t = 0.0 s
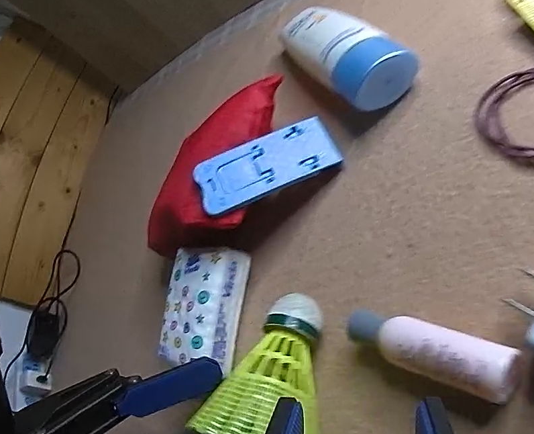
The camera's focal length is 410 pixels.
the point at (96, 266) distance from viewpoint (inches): 19.4
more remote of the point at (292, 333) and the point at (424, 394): point at (292, 333)
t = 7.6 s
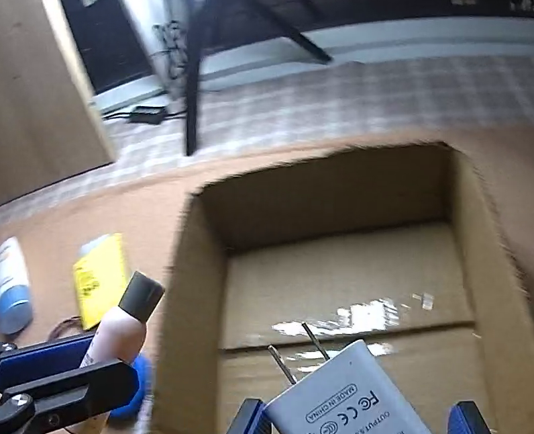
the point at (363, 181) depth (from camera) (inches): 9.8
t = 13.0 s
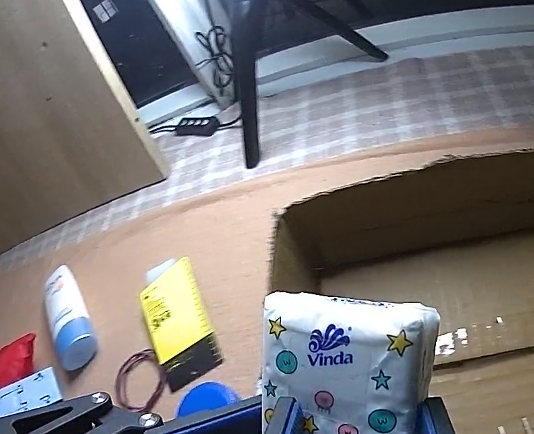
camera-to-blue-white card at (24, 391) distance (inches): 12.4
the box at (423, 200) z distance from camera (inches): 8.8
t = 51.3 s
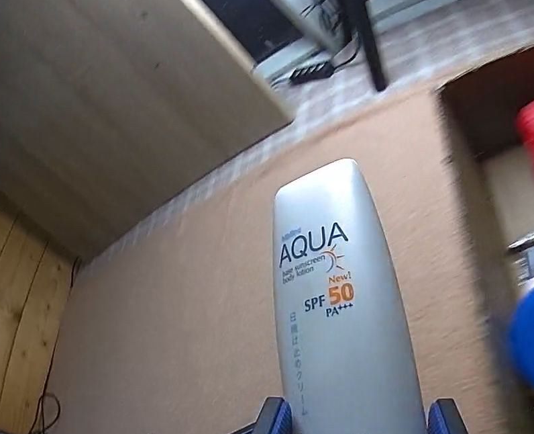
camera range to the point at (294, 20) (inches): 18.8
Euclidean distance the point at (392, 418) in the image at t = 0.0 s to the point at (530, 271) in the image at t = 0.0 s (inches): 3.4
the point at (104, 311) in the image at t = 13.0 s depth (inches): 14.4
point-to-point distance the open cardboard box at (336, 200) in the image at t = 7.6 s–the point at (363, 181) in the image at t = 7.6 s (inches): 0.9
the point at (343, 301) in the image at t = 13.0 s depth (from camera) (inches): 4.8
